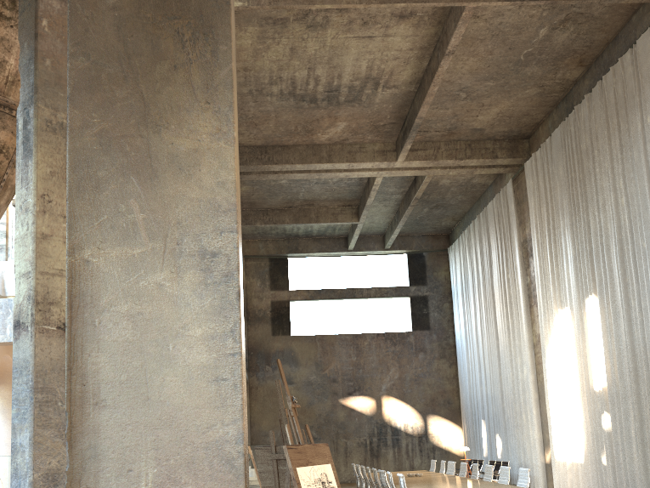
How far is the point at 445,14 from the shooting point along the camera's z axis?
1463 cm

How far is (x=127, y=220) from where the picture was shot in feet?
15.7

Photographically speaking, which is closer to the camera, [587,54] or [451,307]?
[587,54]

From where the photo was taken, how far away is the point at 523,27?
1526cm

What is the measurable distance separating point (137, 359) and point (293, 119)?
47.9 feet

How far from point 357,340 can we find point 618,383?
14182mm

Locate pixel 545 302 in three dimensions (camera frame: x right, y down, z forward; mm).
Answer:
(5541, 1479, 18899)

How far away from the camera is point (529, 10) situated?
14.7 metres

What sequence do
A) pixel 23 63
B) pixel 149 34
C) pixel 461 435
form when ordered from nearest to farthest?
pixel 149 34, pixel 23 63, pixel 461 435

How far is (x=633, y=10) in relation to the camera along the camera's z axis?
14.9 meters

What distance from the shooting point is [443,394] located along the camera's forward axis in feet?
92.4

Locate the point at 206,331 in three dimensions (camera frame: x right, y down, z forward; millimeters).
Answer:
(-742, 547, 4639)

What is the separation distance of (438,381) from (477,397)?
3.20m

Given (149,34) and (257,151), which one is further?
(257,151)

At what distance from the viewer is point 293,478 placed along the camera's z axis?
440 cm

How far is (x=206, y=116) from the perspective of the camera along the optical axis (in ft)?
16.5

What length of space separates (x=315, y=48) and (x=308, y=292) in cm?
1454

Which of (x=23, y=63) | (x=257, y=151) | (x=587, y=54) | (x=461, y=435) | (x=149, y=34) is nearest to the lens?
(x=149, y=34)

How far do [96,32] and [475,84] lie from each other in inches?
530

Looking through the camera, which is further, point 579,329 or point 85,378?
point 579,329

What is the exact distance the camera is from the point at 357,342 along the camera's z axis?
93.4ft

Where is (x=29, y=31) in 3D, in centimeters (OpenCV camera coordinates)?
(-246, -175, 635)

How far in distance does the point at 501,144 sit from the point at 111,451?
17743 mm
